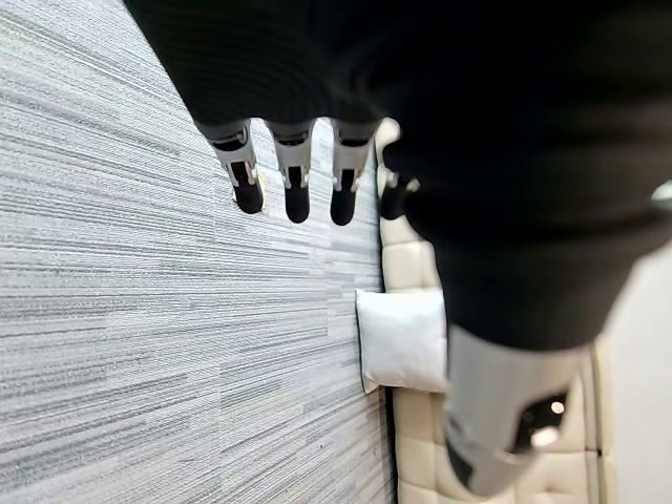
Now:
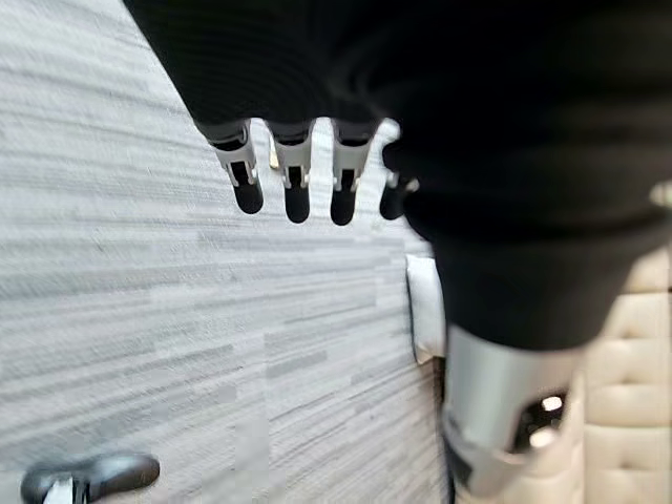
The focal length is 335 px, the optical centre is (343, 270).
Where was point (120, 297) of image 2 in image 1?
[73, 323]
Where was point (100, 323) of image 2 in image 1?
[50, 350]
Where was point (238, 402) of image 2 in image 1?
[190, 434]
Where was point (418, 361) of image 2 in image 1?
[365, 391]
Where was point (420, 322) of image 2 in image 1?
[367, 353]
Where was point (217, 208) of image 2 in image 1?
[180, 235]
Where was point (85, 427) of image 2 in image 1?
[27, 462]
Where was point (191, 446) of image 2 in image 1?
[138, 482]
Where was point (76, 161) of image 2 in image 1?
[40, 184]
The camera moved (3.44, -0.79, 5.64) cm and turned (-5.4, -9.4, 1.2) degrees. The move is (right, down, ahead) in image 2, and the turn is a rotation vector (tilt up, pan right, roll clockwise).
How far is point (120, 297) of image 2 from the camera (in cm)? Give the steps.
Same point in image 1: (73, 323)
Lens distortion: small
Corrected for the turn = (73, 323) rotated by (5.4, 9.4, -1.2) degrees = (157, 292)
Disparity in x = 157 - 120 = 37 px
Pixels from centre = 157 - 343 = -186 px
Depth = (focal length * move right - pixels from centre * move ahead) / disparity = (335 * 3.44 - (-186) * 5.64) / 37 = (1152.4 - (-1049.04)) / 37 = 2201.44 / 37 = 59.5 cm
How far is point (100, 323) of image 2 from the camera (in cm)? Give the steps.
Same point in image 1: (50, 350)
Lens distortion: small
Corrected for the turn = (50, 350) rotated by (5.4, 9.4, -1.2) degrees = (140, 315)
Disparity in x = 140 - 100 = 40 px
Pixels from centre = 140 - 343 = -203 px
Depth = (focal length * move right - pixels from centre * move ahead) / disparity = (335 * 3.44 - (-203) * 5.64) / 40 = (1152.4 - (-1144.92)) / 40 = 2297.32 / 40 = 57.4 cm
